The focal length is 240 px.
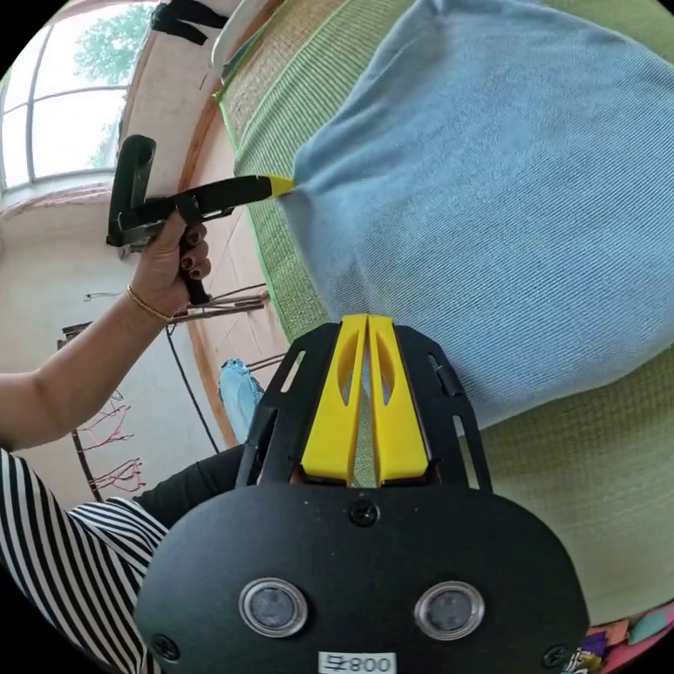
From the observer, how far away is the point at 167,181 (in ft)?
8.01

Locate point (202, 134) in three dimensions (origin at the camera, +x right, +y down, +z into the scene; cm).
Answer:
(-164.6, -231.0, 202.6)

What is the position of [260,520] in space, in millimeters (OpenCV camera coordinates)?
(-18, 41, 45)

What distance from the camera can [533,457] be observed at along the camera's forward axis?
0.13 metres

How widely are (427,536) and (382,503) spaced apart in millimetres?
13

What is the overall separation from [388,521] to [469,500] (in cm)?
2.0

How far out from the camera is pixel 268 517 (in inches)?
1.79

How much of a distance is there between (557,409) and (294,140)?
35.8 cm

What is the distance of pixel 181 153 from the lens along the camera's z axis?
216.6 centimetres

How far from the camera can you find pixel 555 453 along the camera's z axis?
114 mm

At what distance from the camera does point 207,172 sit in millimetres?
2105

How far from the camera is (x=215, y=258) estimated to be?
2.09 meters

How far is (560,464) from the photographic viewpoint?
111mm
